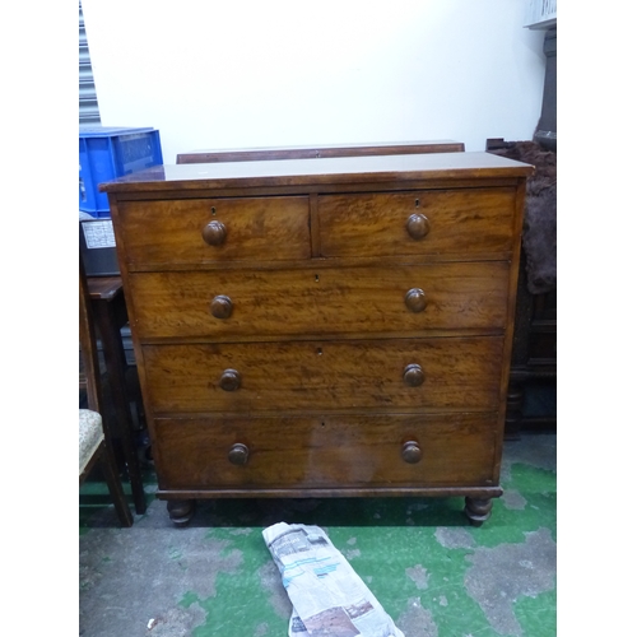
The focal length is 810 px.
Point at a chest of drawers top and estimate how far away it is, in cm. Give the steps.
Pixel: (319, 175)
Edges: (101, 186), (529, 167)
Size in the image = √((529 − 101)² + (186 − 167)²) = 428 px
True size ≈ 111.0 cm
Depth = focal length × true size ÷ size in the image = 810 × 111.0 ÷ 428 = 210.1 cm
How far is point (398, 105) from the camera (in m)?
2.837
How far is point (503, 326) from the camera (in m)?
2.234
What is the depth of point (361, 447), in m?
2.387
